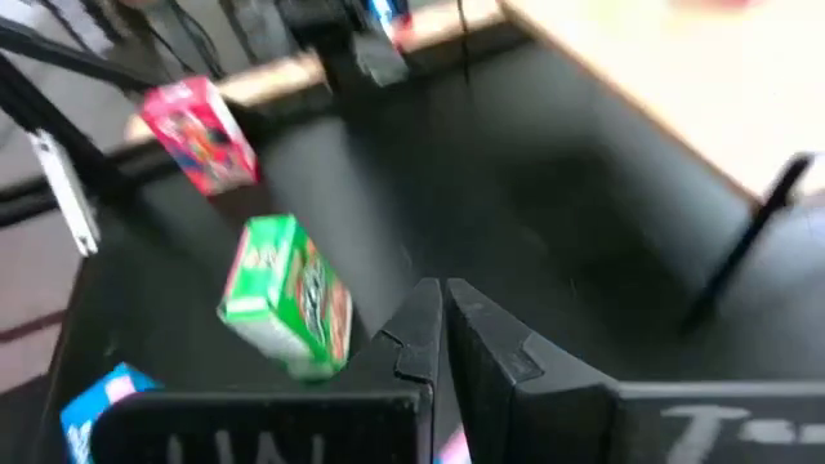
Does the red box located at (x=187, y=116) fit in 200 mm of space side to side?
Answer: Yes.
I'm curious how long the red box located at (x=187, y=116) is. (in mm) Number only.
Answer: 131
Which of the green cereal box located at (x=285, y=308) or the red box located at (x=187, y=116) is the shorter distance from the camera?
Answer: green cereal box
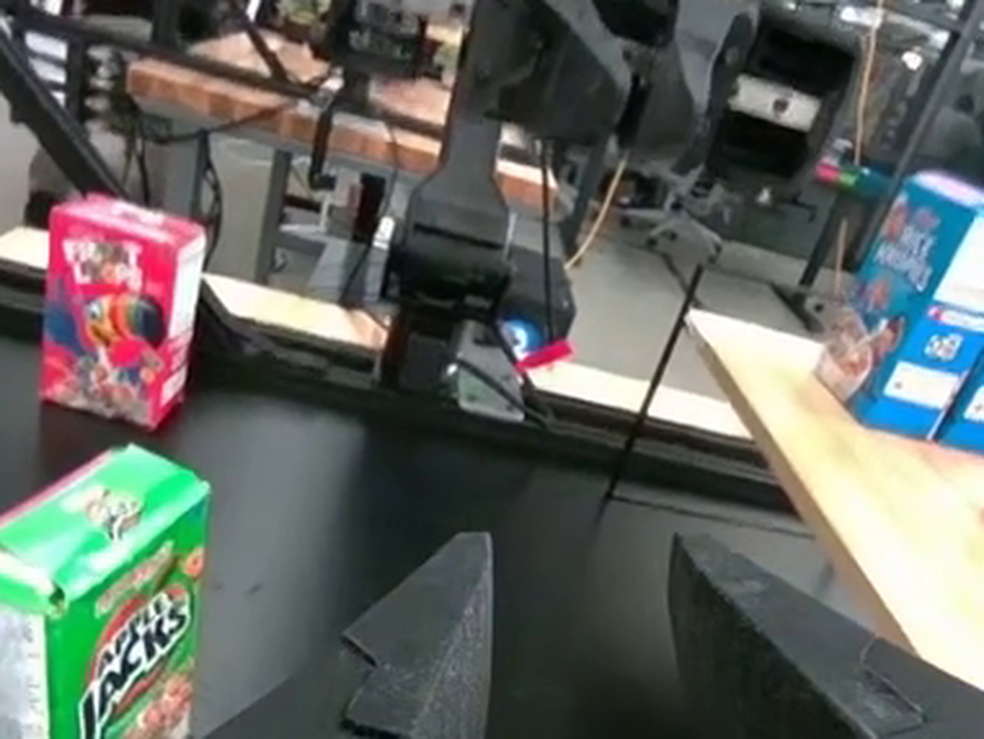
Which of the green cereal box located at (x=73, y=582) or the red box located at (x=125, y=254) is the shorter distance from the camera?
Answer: green cereal box
